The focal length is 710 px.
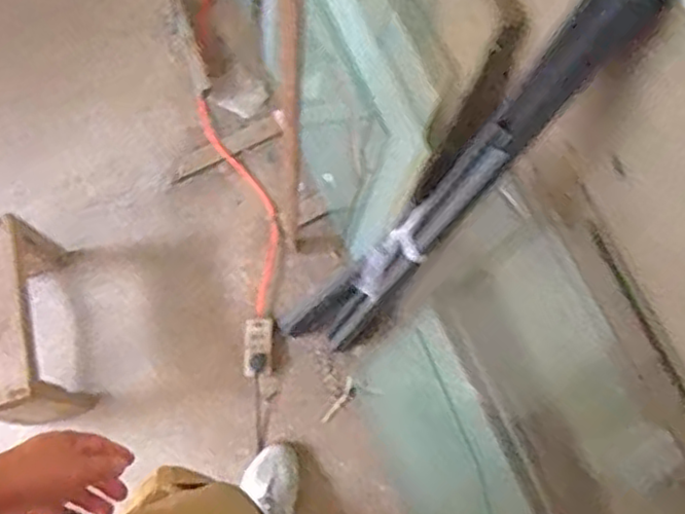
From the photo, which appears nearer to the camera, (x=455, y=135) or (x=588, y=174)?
(x=588, y=174)

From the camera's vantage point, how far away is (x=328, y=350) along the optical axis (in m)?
1.469

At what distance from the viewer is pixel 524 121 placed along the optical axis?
2.304ft

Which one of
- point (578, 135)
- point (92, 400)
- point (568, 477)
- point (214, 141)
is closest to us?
point (578, 135)

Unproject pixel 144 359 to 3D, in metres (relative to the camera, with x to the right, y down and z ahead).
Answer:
(-0.423, 0.219, 1.512)

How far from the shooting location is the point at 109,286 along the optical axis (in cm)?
156.4

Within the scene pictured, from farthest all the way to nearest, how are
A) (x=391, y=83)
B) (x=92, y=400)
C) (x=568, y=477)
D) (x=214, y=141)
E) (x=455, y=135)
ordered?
(x=214, y=141) → (x=92, y=400) → (x=568, y=477) → (x=391, y=83) → (x=455, y=135)

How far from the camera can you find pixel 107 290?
5.123ft

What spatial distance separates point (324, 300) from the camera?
1.475 m

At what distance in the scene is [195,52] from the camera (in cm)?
169.3

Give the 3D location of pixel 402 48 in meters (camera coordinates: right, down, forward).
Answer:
(0.087, -0.302, 1.024)

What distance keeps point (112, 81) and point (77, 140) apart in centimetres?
17.1

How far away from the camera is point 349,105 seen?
5.250 feet

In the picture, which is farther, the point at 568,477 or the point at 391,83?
the point at 568,477

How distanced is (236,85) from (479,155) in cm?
101.3

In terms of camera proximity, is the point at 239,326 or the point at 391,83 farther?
the point at 239,326

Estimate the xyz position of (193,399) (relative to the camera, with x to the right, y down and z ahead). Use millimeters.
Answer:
(-309, 296, 1470)

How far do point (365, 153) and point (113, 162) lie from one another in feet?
2.386

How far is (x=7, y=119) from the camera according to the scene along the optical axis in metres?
1.766

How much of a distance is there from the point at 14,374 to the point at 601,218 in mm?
1015

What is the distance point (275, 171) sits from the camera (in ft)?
5.313

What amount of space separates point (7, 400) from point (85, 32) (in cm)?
102.2

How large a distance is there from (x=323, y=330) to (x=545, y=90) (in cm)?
90.7
